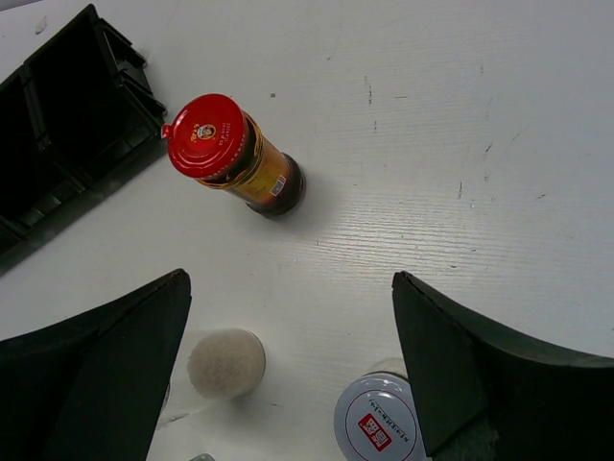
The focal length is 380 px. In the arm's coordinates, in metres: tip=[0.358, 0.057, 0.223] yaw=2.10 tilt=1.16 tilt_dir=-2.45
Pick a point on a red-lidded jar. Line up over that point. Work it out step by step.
Red-lidded jar: at (218, 146)
Where the gripper would land: (381, 306)
Offset right in the image: about -0.087 m
Offset up in the image: about 0.107 m
Image right, in the arm's axes = (cos(yaw), sin(yaw)) = (cos(2.10), sin(2.10)) = (-0.505, 0.863)
Image up, in the arm's axes = (-sin(yaw), cos(yaw)) = (-0.863, -0.505)
Move = offset right * image right + offset up * image up = -0.087 * (-0.505, 0.863) + 0.107 * (-0.863, -0.505) = (-0.048, -0.129) m
Goal = tip + move = (0.358, 0.057) + (-0.048, -0.129) = (0.310, -0.072) m
Length of the move = sqrt((-0.048)^2 + (-0.129)^2) = 0.138 m
Lined up already (within 0.02 m)? 0.138 >= 0.02, so no
